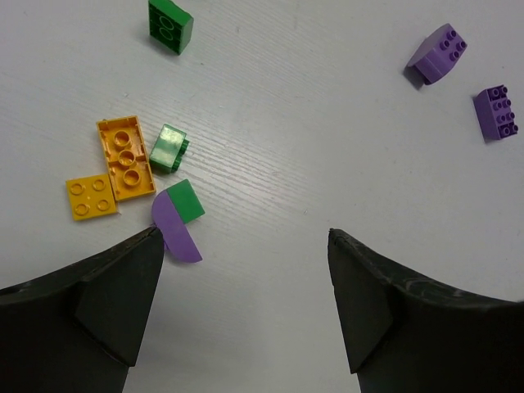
Swiping on a touchscreen showing this image from the purple brick at (437,55) straight over to the green lego at (169,22), would the swipe go left or right?
left
If the photo were rotated 180 degrees, which side of the green lego at (169,22) would the purple brick at (437,55) be on, right or left?
left
